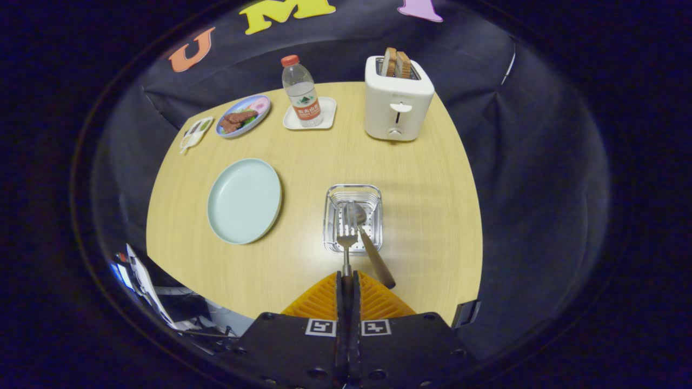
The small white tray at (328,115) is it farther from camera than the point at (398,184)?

Yes.

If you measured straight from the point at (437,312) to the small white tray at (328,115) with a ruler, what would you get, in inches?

23.2 in.

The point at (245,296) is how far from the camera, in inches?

10.7 in.

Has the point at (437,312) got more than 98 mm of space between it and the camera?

Yes.

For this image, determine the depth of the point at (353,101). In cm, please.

42.6 cm.

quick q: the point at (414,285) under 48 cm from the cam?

Yes.

